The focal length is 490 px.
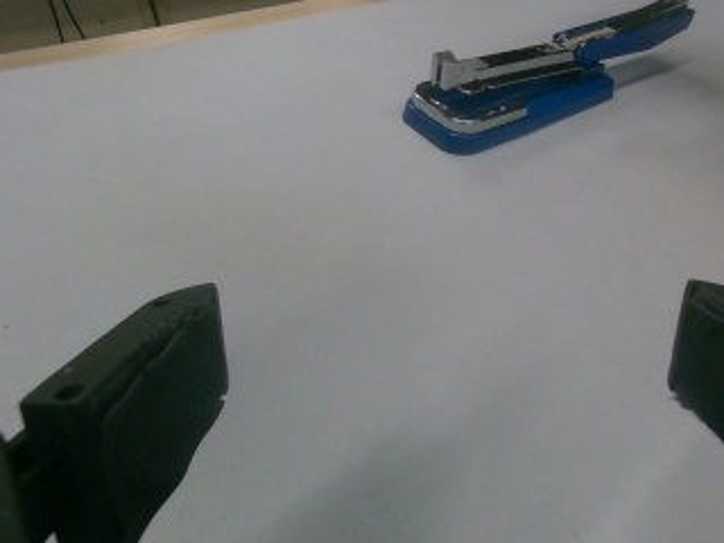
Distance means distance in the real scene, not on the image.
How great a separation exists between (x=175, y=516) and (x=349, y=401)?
0.057 m

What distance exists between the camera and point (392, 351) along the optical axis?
0.559 feet

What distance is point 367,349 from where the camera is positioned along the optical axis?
0.172 meters

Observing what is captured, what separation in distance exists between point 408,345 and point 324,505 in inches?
2.34

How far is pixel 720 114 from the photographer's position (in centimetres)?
28.4

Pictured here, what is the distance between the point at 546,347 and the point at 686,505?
6.1 centimetres

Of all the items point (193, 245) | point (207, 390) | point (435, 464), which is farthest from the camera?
point (193, 245)

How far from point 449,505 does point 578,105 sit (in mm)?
243

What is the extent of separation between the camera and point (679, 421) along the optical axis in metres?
0.148

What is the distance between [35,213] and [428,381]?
0.189 meters

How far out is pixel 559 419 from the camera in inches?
5.92

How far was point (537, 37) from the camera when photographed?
1.209 feet

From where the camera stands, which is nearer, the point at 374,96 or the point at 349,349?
the point at 349,349

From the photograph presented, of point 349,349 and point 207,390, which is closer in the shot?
point 207,390

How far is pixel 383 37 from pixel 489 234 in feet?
0.737

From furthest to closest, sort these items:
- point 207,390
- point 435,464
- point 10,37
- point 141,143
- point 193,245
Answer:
point 10,37
point 141,143
point 193,245
point 435,464
point 207,390

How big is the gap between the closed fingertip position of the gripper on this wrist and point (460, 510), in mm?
63

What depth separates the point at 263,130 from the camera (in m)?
0.274

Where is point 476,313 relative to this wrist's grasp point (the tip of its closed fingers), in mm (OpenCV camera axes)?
(25, 8, 69)

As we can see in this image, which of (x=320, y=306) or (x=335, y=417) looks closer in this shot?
(x=335, y=417)

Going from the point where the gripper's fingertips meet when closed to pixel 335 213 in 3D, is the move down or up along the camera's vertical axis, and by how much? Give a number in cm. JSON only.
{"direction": "up", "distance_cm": 3.3}

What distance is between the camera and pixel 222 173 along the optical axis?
24.6 cm

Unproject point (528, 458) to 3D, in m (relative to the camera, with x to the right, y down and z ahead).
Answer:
(0.050, 0.056, 0.143)

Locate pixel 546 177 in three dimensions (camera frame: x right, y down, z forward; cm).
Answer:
(9.3, -4.7, 24.0)

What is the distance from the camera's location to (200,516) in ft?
0.442

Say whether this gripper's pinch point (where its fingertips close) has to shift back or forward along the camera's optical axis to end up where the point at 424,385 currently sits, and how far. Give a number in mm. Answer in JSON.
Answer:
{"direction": "forward", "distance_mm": 48}

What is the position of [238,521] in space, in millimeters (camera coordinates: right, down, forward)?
(-33, 67, 134)
